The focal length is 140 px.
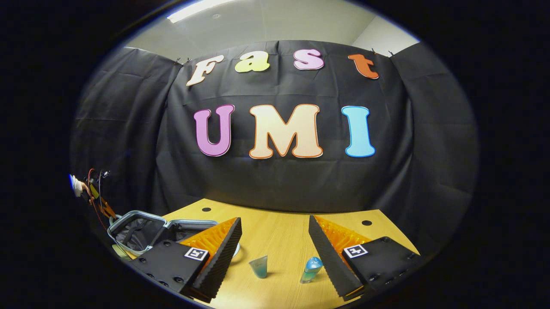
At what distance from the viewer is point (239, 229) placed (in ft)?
0.418

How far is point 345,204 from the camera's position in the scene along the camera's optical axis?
0.628 meters

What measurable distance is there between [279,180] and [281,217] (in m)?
0.220

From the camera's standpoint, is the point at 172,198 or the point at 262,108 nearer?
the point at 262,108

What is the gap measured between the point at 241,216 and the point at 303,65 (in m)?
1.079

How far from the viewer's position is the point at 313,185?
636mm

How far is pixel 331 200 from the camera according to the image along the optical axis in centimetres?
63.4

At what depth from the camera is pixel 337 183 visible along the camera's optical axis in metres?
0.616

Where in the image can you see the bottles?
(311, 270)

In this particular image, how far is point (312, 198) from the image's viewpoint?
647 millimetres

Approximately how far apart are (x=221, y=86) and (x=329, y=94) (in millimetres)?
657

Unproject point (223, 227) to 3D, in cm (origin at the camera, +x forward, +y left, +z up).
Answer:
(11.2, 5.1, -7.6)

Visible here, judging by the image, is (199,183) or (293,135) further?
(199,183)

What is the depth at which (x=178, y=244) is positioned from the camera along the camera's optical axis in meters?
0.062

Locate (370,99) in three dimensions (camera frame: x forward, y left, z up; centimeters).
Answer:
(58.6, -55.3, 38.8)

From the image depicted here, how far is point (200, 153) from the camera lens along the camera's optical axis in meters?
0.715

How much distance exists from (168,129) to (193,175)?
0.441 meters

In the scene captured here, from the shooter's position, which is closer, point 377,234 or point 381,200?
point 377,234
